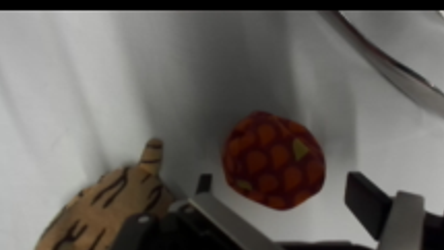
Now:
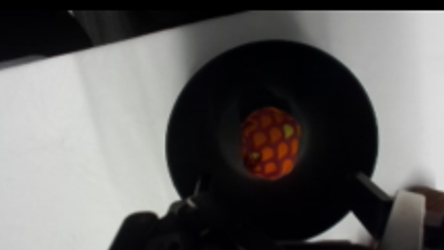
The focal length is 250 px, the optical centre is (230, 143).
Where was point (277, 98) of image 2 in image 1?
out of view
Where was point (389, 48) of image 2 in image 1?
out of view
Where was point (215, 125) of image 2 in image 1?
out of view
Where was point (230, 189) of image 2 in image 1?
out of view
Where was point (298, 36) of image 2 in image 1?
out of view
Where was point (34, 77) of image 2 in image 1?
out of view
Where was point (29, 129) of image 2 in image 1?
out of view
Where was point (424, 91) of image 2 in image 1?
out of view
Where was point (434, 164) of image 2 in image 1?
out of view
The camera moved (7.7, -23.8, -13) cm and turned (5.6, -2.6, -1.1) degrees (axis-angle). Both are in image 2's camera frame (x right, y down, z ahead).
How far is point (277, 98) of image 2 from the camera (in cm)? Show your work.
In image 1: out of view, so can't triangulate
Estimated depth ≈ 25.7 cm
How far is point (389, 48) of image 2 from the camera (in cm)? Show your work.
In image 1: out of view, so can't triangulate
Estimated depth ≈ 25.0 cm
